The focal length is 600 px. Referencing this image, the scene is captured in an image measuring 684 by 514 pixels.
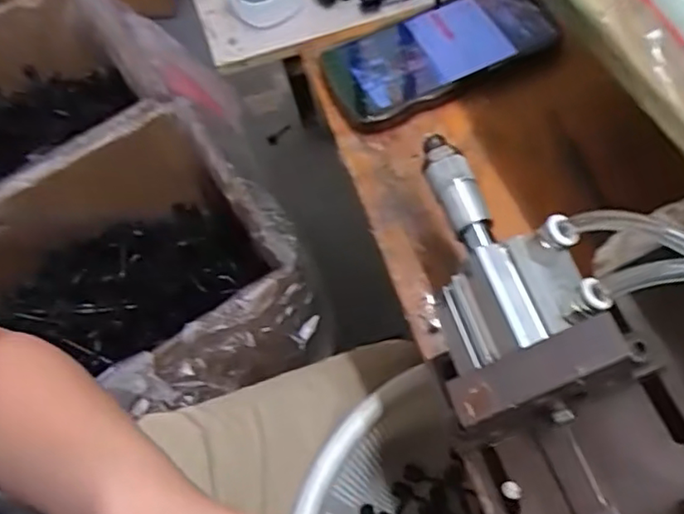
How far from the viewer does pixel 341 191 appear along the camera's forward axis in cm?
124.5

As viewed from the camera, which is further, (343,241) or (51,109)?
(343,241)

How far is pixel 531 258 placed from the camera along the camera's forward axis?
261 mm

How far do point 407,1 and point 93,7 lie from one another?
0.688 metres

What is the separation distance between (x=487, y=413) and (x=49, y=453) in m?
0.186

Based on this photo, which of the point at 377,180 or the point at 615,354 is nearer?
the point at 615,354

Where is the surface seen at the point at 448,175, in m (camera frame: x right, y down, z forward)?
(0.055, -0.042, 0.310)

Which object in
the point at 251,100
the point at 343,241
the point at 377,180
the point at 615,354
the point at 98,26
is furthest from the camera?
the point at 251,100

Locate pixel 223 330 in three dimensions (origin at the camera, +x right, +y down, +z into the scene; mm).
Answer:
(-126, 80, 663)

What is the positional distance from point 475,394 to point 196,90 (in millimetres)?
900

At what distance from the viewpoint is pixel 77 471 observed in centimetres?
24.9

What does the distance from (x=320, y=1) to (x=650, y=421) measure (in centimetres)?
38.6

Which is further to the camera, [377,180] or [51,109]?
[51,109]

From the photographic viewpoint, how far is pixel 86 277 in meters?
0.842

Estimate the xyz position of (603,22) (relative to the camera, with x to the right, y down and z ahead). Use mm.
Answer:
(116, -104, 264)

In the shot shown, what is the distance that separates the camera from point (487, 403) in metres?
0.230

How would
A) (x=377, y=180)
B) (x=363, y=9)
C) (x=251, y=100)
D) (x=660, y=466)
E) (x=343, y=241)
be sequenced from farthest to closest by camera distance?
(x=251, y=100) > (x=343, y=241) > (x=363, y=9) > (x=377, y=180) > (x=660, y=466)

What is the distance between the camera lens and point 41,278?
0.830 m

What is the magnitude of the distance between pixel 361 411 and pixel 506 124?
25.8cm

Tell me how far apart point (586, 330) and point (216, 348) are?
19.76 inches

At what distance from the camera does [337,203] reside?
125.0 cm

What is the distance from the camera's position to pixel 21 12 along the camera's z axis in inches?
37.98

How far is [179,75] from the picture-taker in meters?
1.032
